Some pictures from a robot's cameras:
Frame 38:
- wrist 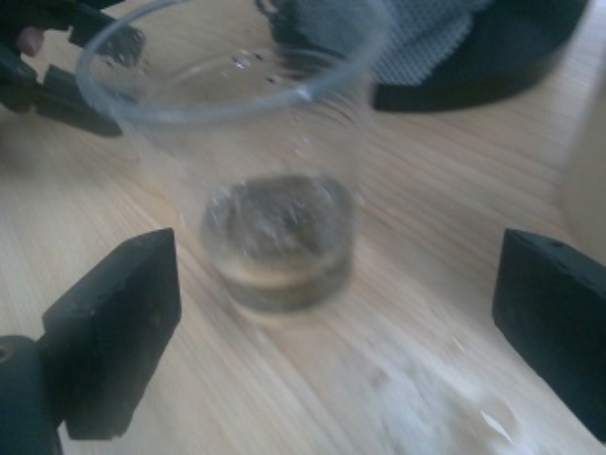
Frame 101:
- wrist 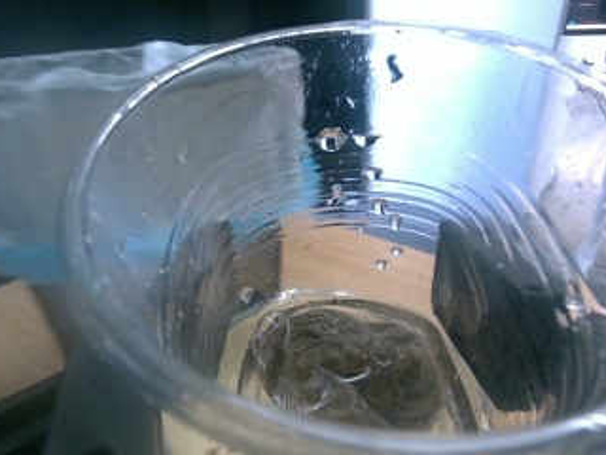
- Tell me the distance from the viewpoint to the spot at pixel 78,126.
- 18.8 cm.
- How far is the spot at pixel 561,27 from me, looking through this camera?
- 148.5 cm.
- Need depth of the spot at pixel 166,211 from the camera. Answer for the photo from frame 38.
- 20.1 cm.
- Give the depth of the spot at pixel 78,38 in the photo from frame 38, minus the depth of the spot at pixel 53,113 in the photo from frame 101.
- 6.0 cm.
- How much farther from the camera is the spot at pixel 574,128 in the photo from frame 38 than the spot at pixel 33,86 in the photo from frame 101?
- 3.1 cm.
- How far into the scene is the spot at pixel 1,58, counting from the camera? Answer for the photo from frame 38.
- 17.3 cm.
